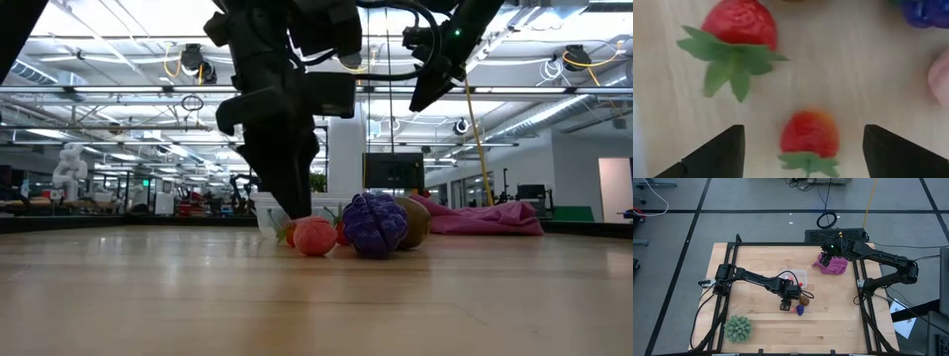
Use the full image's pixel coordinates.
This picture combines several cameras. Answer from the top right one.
[request] Are the jaws nearer the strawberry seen at (738, 27) or the small red cherry seen at (810, 133)?
[reply] small red cherry
